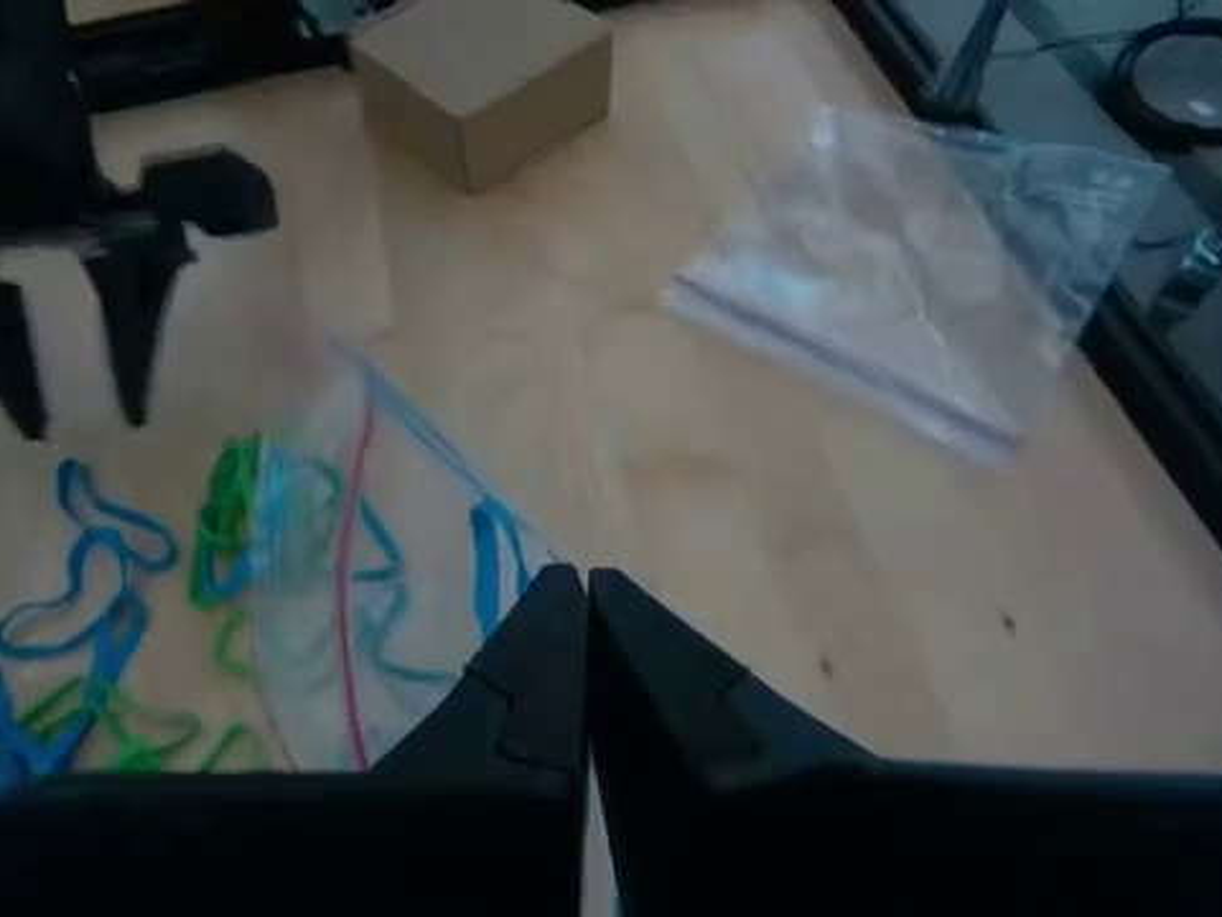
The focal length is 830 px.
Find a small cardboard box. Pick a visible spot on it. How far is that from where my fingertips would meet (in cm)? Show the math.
Where the fingertips would meet: at (574, 603), depth ≈ 10.9 cm
Small cardboard box: at (482, 72), depth ≈ 42.5 cm
Forward = object depth − fingertip depth = 42.5 − 10.9 = 31.6 cm
Right of the fingertips ≈ -1.7 cm
Down from the fingertips ≈ -21.9 cm
Total distance = √(forward² + right² + down²) = √(31.6² + (-1.7)² + (-21.9)²) = 38.5 cm
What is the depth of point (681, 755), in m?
0.060
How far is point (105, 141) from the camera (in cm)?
51.2
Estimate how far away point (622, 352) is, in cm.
38.9
